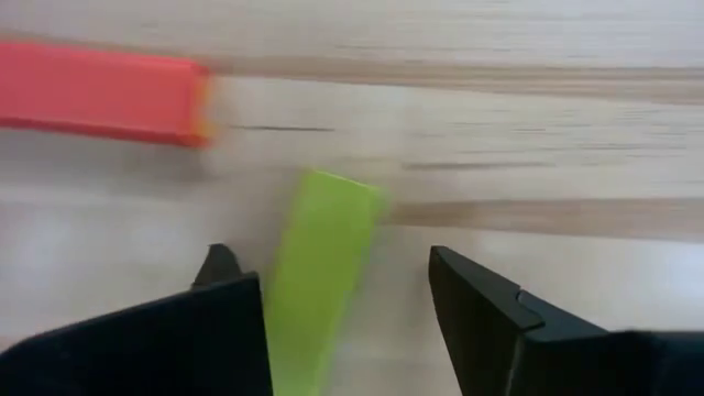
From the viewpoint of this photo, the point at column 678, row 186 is 4.7 in away.
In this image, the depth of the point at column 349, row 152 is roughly 4.4 in.
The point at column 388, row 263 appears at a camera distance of 4.5 in.
